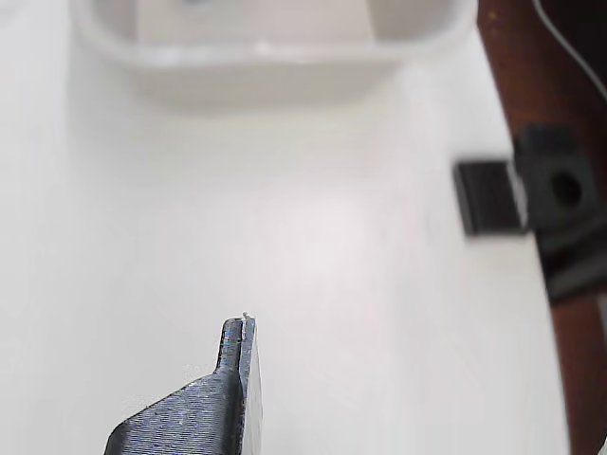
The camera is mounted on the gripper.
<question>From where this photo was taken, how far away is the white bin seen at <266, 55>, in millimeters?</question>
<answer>Roughly 304 millimeters.</answer>
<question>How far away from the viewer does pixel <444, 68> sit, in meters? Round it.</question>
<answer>Roughly 0.40 meters.</answer>
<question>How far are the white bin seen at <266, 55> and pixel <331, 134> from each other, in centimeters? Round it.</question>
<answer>Roughly 8 centimeters.</answer>
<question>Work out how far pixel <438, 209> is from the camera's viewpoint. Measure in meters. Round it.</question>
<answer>Roughly 0.37 meters.</answer>
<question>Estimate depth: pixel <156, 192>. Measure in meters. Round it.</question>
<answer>Roughly 0.35 meters.</answer>
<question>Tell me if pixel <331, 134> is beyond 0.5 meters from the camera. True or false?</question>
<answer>False.</answer>
